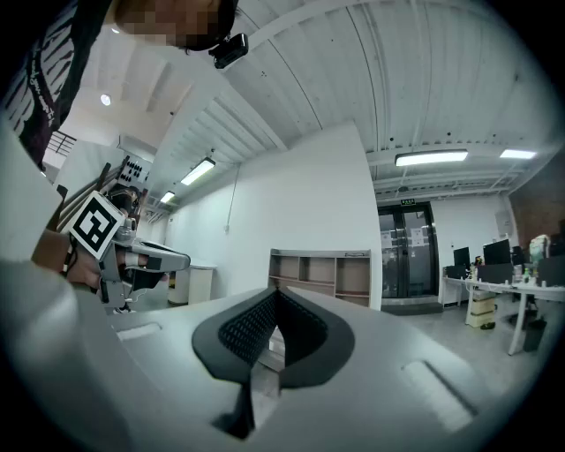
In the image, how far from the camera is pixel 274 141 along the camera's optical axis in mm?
1615

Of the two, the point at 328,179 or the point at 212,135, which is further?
the point at 212,135

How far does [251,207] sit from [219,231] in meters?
0.760

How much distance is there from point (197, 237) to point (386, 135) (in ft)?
12.300

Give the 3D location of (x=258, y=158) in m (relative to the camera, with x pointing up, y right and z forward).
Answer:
(1.064, -0.380, 2.076)

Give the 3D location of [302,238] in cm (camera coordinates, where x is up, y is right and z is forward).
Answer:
(-16.0, 20.6, 127.6)

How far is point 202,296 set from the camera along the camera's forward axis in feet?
4.745

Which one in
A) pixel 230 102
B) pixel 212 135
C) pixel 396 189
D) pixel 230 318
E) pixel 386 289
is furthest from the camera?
pixel 386 289

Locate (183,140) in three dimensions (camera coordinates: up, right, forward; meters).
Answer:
(1.389, -1.664, 1.753)

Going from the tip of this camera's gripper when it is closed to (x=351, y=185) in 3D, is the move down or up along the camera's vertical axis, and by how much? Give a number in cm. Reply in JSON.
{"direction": "up", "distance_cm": 39.5}

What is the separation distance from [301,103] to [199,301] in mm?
2716

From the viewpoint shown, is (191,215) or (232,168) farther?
(191,215)

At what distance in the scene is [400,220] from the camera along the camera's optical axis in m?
2.811

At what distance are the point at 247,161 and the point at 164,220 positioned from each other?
4961 mm

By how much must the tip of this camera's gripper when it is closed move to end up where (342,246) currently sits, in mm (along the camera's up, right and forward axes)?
(-152, 527, 945)

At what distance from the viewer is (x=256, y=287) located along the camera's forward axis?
140.8 cm

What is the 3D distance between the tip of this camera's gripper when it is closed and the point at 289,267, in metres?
1.220

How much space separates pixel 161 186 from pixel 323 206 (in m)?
4.477

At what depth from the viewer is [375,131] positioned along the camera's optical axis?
137.8 centimetres

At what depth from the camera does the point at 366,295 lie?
30.31 inches

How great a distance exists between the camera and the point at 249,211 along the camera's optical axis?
1.803 metres

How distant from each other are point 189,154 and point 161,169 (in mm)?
1102

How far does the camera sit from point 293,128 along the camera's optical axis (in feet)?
5.244

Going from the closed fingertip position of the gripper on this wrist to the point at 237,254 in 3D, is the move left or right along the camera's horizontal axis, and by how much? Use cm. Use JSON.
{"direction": "left", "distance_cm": 58.5}

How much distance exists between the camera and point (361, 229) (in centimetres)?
100.5

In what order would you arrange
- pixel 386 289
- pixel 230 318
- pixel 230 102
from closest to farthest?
pixel 230 318
pixel 230 102
pixel 386 289
